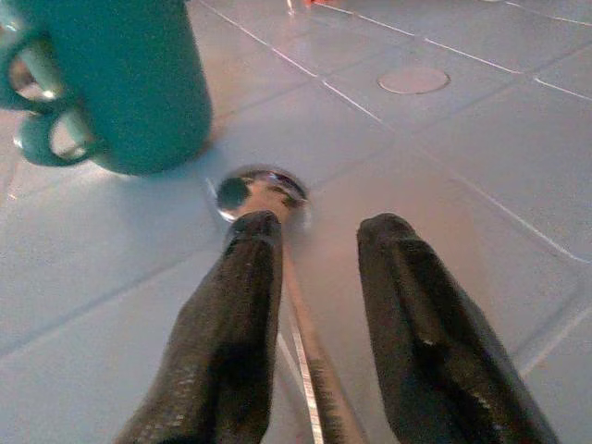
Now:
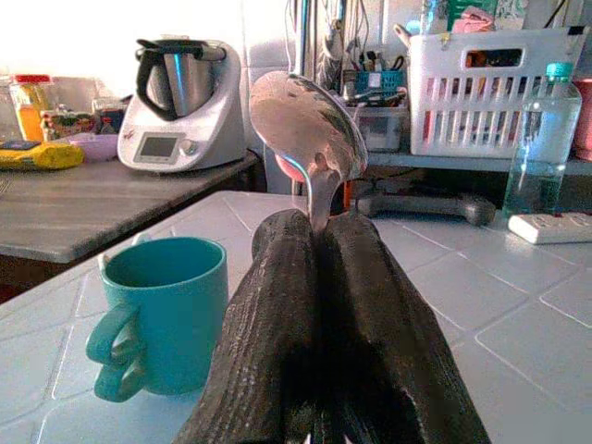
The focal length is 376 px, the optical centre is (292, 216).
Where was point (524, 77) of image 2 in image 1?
out of view
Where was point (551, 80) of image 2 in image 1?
out of view
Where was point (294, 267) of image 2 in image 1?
on the gripper
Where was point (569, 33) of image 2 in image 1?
out of view
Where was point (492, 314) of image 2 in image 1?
[578, 62]
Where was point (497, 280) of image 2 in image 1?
[581, 28]
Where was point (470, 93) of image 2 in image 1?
out of view
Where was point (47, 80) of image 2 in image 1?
out of view
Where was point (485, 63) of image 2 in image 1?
out of view
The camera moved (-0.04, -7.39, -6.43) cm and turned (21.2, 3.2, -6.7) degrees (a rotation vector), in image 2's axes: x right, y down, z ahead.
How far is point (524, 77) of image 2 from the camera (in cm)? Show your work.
Match in image 1: out of view, so can't triangulate
Depth ≈ 55.1 cm
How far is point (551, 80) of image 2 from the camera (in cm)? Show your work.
Match in image 1: out of view, so can't triangulate
Depth ≈ 50.7 cm
